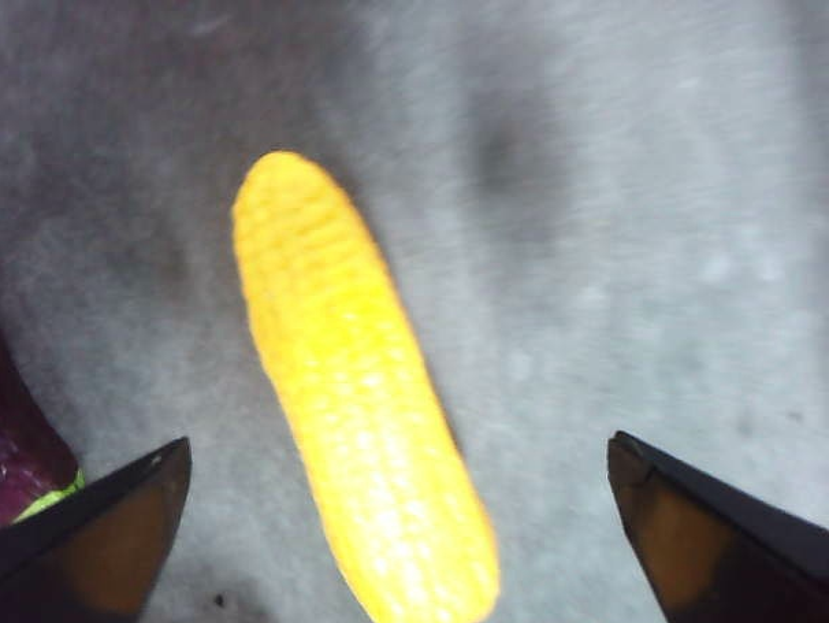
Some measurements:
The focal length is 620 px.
**Question:** After img = np.flipud(img), which side of the eggplant is the yellow corn cob on, right or left?
1: left
2: right
**Answer:** 2

**Question:** If the eggplant were knocked straight sideways toward the closer of the photo's left and right edges, which edge would it head for, right or left?
1: right
2: left
**Answer:** 2

